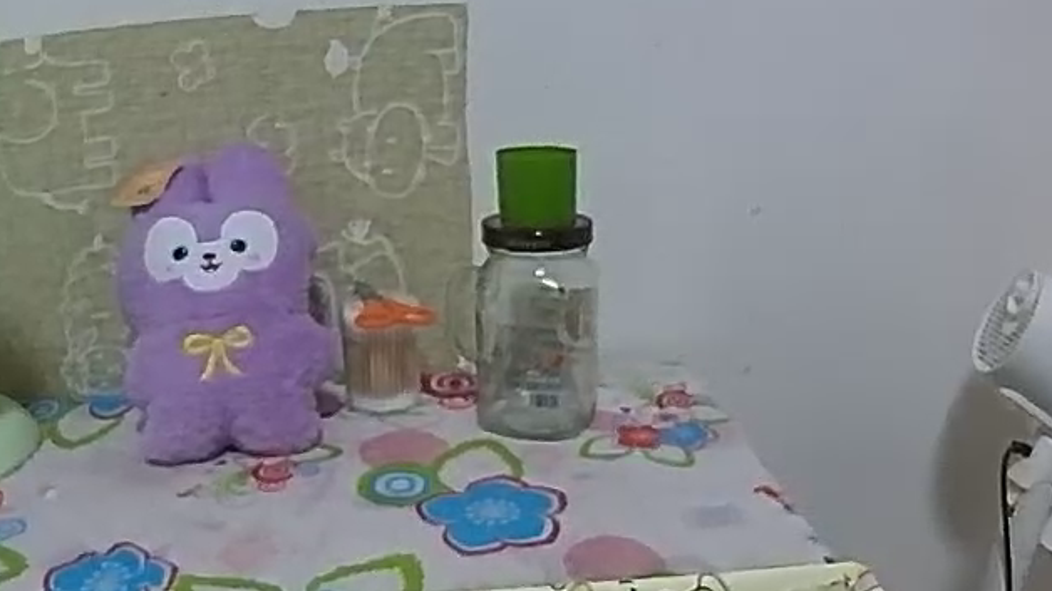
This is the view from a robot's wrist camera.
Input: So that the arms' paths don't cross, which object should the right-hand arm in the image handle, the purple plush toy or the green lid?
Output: the green lid
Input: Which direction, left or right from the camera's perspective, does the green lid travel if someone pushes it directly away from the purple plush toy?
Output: right
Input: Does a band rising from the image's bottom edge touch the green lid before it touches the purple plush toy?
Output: no
